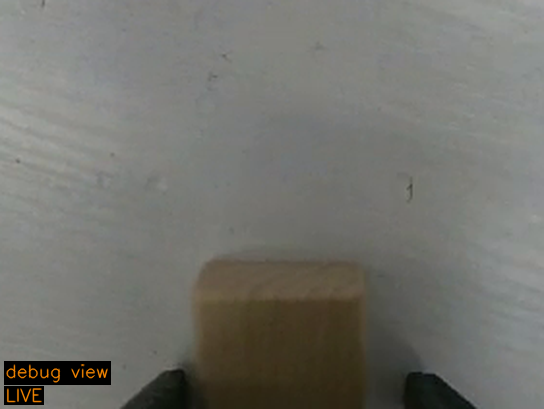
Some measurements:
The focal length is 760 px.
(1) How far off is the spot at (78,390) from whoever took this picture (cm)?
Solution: 15.0 cm
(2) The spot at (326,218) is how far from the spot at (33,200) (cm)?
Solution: 5.2 cm
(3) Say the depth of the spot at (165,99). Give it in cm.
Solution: 12.9 cm
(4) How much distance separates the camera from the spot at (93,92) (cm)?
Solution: 13.0 cm
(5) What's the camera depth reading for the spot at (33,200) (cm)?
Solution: 13.7 cm
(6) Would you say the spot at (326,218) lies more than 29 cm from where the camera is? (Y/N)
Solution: N
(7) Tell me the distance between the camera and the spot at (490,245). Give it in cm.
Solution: 13.3 cm
